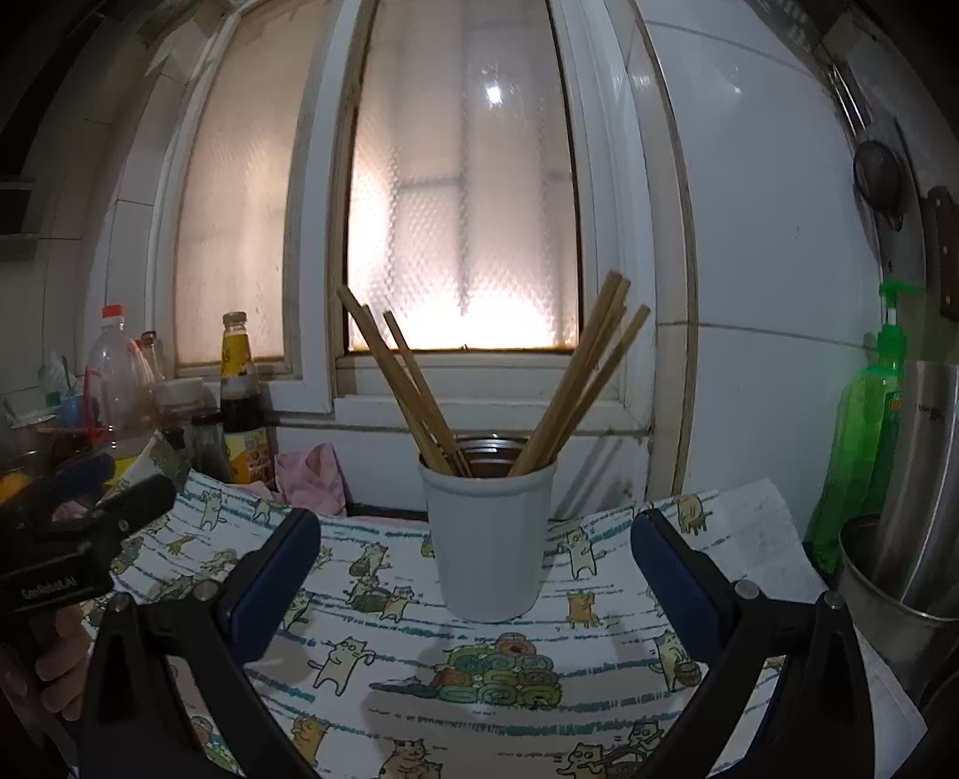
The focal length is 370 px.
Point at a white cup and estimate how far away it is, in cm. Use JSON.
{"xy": [487, 525], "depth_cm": 20.4}
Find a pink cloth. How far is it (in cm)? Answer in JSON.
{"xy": [307, 477], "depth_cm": 38.0}
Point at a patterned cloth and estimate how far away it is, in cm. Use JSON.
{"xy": [374, 680], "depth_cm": 16.8}
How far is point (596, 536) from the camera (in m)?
0.290
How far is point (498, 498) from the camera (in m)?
0.198
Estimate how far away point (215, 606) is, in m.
0.054
